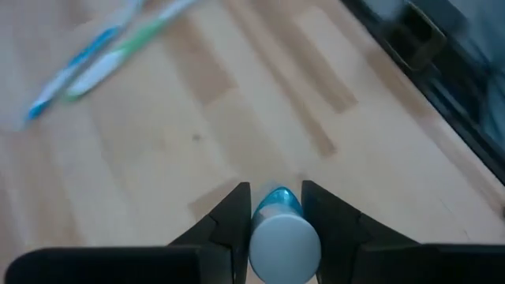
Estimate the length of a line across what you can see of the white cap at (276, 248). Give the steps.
Real span: about 2.1 cm
Edge pixels: (249, 248), (319, 248)
Apparent span = 319 - 249 = 70 px
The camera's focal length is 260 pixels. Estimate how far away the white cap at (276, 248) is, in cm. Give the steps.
Distance = focal length * real span / apparent span = 260 * 2.1 / 70 = 7.8 cm
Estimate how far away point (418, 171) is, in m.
0.21
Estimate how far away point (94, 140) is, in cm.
23.2
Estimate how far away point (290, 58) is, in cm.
24.9
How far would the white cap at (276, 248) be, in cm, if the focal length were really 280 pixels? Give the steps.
Distance = focal length * real span / apparent span = 280 * 2.1 / 70 = 8.4 cm
